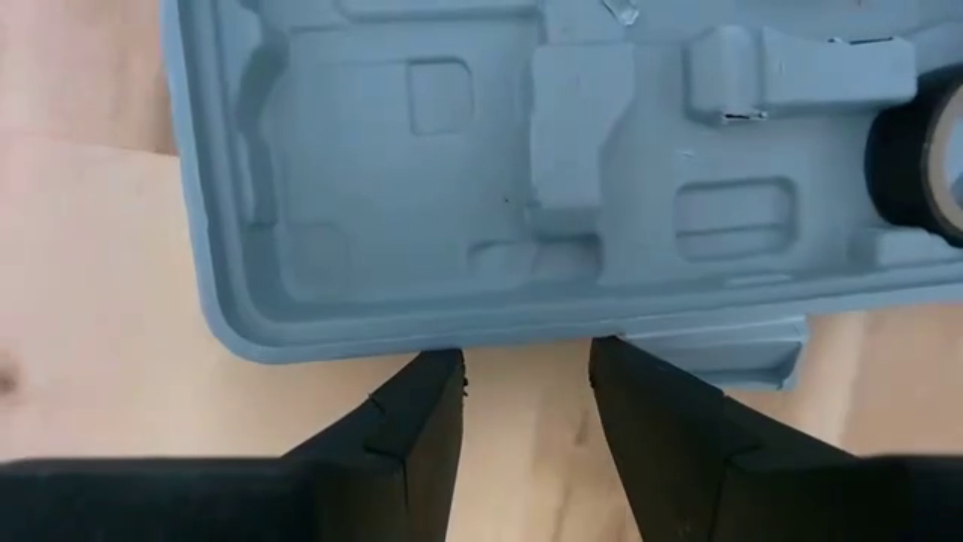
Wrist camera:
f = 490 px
- sideways move needed to align with the black roll @ column 926, row 157? Roughly is fine.
- Right 89 mm
- Along the tool's pointing axis, how far past the tip is the black roll @ column 926, row 157? Roughly is fine.
- 15 mm
- in my own camera frame should I move up or down so I'm pointing straight at the black roll @ column 926, row 157
- Up
